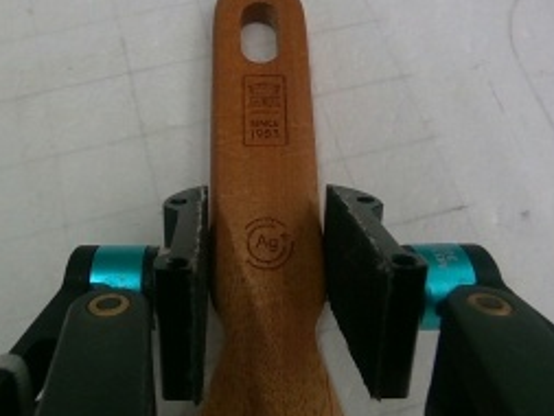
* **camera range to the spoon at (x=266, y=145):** 11 cm
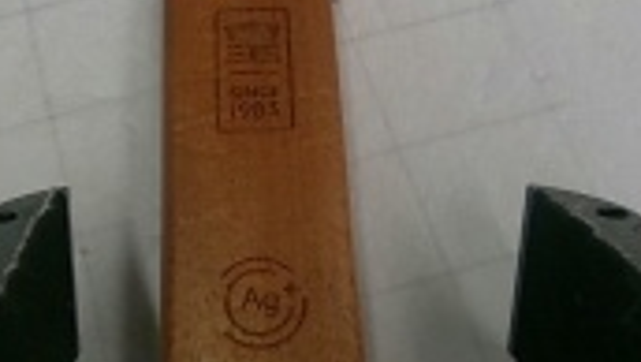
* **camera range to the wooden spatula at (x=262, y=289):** 10 cm
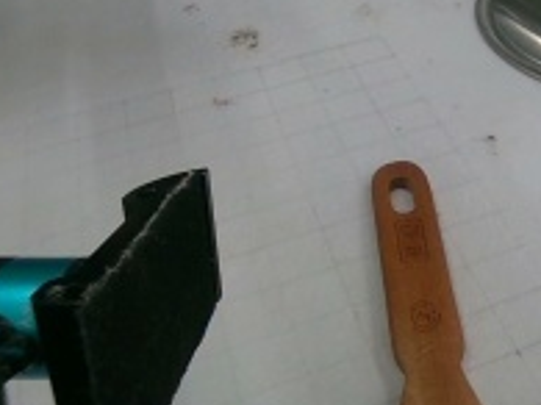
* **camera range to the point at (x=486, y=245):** 23 cm
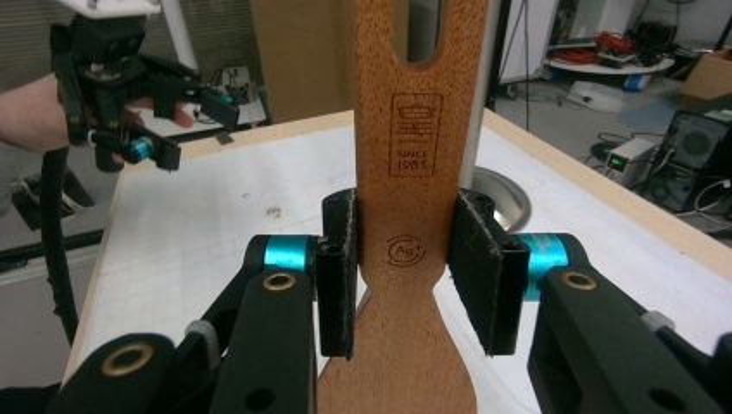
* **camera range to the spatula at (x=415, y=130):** 9 cm
